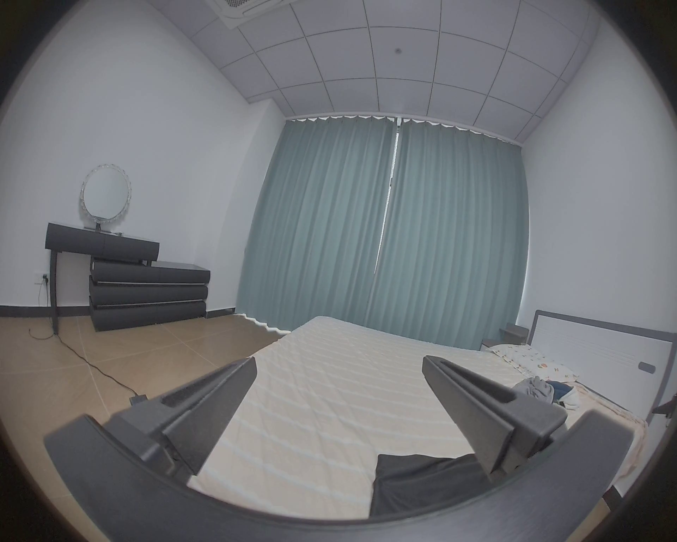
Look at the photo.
Between the surface at (261,298) and the surface at (406,355), the one lying at greater depth is the surface at (261,298).
Seen from the camera, the surface at (332,126) lies at a depth of 6.7 feet.
Seen from the camera, the surface at (190,153) lies at a depth of 4.8 feet.
The range from the camera to the surface at (328,160) is 6.7 feet.
From the surface at (328,160) to the surface at (332,126) it is 1.9 feet.
The Euclidean distance from the surface at (244,313) to the surface at (190,153) measures 6.6 feet.
